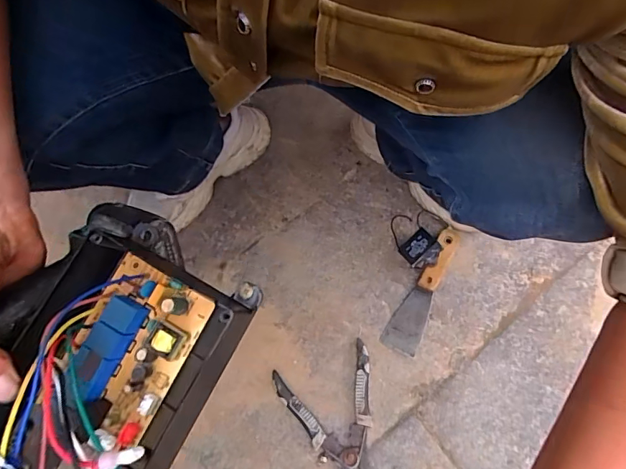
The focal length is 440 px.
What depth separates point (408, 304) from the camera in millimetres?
587

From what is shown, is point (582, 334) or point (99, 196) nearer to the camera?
point (582, 334)

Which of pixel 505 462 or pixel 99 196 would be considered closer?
pixel 505 462

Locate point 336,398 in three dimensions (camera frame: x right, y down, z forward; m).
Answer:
(0.030, 0.201, 0.560)

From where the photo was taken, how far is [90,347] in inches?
10.65

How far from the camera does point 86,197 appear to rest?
683 millimetres

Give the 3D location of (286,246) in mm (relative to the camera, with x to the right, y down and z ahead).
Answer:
(-36, 16, 642)

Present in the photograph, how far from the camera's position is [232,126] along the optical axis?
0.623 metres

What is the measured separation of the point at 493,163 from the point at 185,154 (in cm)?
38.4

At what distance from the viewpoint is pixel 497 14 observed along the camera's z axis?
172mm

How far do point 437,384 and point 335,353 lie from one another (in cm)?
13.1

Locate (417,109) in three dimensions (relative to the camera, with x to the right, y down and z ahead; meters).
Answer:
(0.058, -0.070, 0.237)

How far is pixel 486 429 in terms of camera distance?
52.7 centimetres

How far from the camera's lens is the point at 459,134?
302 mm

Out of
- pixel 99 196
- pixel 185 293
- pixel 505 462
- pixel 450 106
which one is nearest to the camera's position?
pixel 450 106

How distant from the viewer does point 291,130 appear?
0.747 m

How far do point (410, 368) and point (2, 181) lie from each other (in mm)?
468

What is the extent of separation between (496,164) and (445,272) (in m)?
0.326

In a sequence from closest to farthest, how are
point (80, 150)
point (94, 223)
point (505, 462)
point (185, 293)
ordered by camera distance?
1. point (185, 293)
2. point (94, 223)
3. point (80, 150)
4. point (505, 462)

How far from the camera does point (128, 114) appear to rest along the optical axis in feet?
1.378

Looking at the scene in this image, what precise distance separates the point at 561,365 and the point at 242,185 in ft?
1.652

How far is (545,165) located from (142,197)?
531mm
